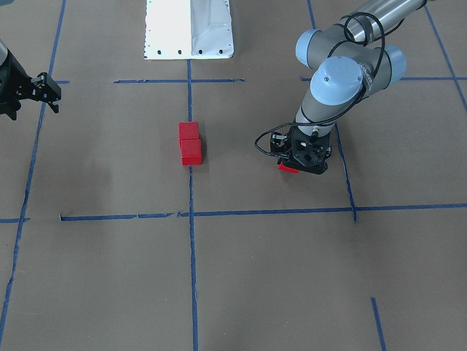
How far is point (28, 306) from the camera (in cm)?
73.9
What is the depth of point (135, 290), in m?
0.76
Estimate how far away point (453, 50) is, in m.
1.09
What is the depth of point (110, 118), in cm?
93.5
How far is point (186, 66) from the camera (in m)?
1.01
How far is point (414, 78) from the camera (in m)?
1.04
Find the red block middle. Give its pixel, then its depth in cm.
(191, 150), 84.8 cm
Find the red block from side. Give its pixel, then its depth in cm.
(187, 130), 87.2 cm
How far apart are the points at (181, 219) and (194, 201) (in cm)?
5.4
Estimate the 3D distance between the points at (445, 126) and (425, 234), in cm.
33.7
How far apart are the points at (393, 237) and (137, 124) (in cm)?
70.8
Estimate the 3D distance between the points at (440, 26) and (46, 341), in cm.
142.3
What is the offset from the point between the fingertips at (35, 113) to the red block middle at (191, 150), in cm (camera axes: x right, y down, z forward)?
33.3, 7.4, 9.4
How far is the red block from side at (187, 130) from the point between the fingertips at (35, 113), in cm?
34.2
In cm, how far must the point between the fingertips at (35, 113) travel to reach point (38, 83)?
10.7
